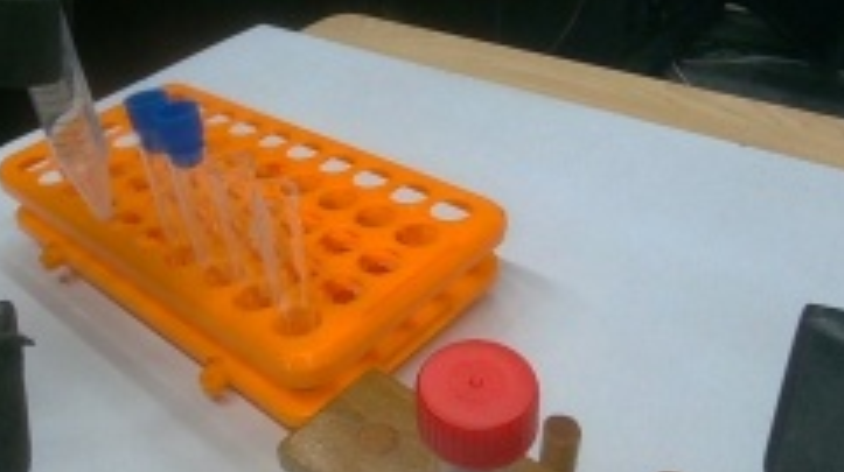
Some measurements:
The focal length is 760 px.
Q1. Scanning the photo from right to left, which object comes up first: the red cap seen at column 474, row 379 or the blue cap seen at column 176, row 120?
a. the blue cap
b. the red cap
A1. b. the red cap

Q2. With left and right reversed by mistake, which of the red cap seen at column 474, row 379 or the blue cap seen at column 176, row 120 would be picked as 'the one on the left'?
a. the red cap
b. the blue cap
A2. a. the red cap

Q3. Sorting the red cap seen at column 474, row 379 and the blue cap seen at column 176, row 120 by pixel row counted from the top, smallest first, which ends up first in the list: the red cap seen at column 474, row 379 or the blue cap seen at column 176, row 120?
a. the blue cap
b. the red cap
A3. a. the blue cap

Q4. If the photo were rotated 90 degrees clockwise, which would be further right: the red cap seen at column 474, row 379 or the blue cap seen at column 176, row 120?
a. the blue cap
b. the red cap
A4. a. the blue cap

